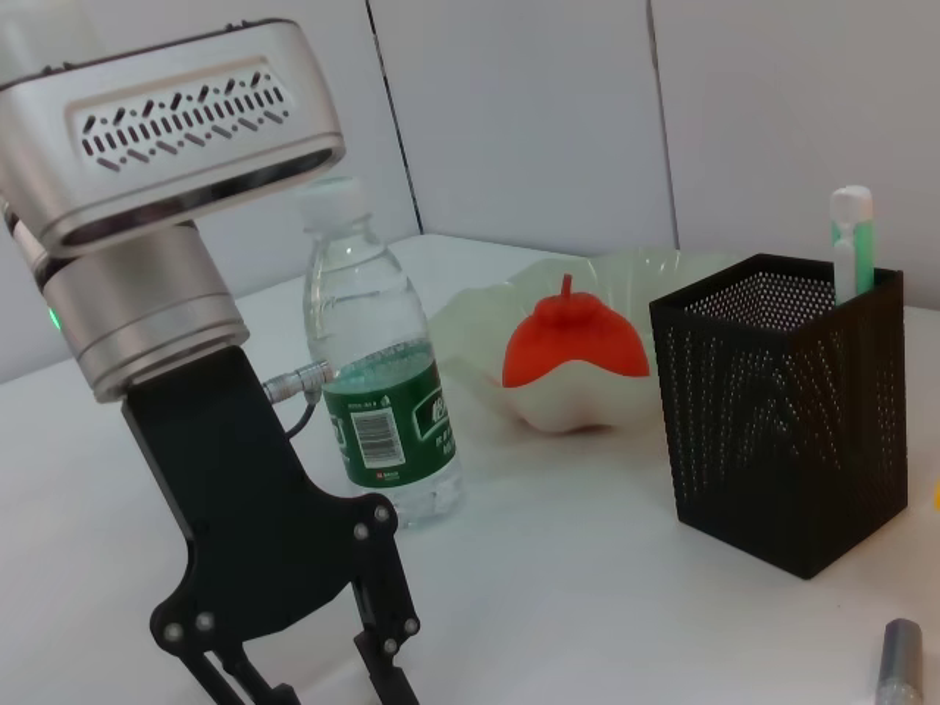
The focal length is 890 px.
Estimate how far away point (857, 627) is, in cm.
33.3
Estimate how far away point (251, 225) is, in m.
0.96
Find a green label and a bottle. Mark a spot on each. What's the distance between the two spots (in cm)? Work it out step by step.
Green label: at (392, 432), depth ≈ 43.4 cm
Bottle: at (363, 315), depth ≈ 42.3 cm
Difference in the image plane ≈ 5.8 cm
Depth difference = 43.4 - 42.3 = 1.1 cm
Straight-line distance = sqrt(difference in the image plane^2 + depth difference^2) = sqrt(5.8^2 + 1.1^2) = 5.9 cm
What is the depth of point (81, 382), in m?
0.79
